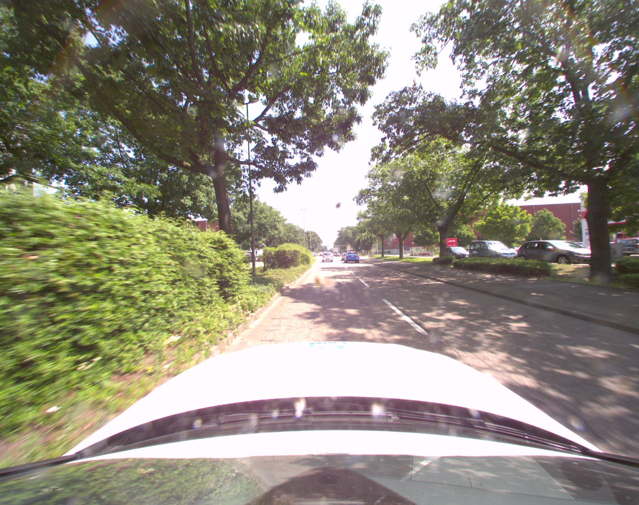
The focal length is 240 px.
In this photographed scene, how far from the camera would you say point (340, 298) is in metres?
7.67

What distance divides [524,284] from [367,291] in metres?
5.58

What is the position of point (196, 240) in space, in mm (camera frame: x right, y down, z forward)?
(-2494, -213, 4694)

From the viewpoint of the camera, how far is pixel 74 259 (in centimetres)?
235

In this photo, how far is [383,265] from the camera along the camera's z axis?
2387cm

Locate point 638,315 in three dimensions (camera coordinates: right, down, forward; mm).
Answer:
(6093, 1233, 4626)

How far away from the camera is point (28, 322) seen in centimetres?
202

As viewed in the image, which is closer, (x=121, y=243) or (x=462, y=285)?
(x=121, y=243)

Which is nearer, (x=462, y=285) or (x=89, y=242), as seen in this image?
(x=89, y=242)

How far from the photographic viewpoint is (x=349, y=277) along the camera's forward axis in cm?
1390

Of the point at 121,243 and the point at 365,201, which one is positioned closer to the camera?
the point at 121,243

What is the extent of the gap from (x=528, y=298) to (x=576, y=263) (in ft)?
30.3

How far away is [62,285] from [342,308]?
5.30 m

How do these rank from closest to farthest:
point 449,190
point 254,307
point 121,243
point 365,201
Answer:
1. point 121,243
2. point 254,307
3. point 449,190
4. point 365,201

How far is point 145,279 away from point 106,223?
78 cm

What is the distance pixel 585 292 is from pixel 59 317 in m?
10.8

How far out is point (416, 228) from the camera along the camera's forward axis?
30.5 metres

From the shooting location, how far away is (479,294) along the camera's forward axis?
792cm

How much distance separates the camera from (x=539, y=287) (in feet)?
25.4

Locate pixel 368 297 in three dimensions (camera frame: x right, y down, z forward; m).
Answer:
(1.46, 1.52, 7.90)

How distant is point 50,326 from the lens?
7.14 ft

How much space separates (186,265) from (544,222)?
74.0 m

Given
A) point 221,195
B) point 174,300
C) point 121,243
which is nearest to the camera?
point 121,243
